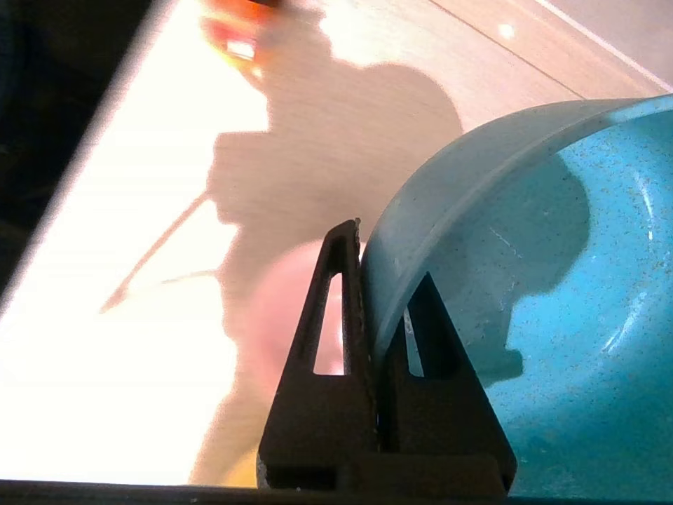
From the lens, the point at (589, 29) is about 403 millimetres away.
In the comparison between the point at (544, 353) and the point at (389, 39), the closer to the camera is the point at (544, 353).
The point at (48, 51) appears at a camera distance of 293 millimetres.
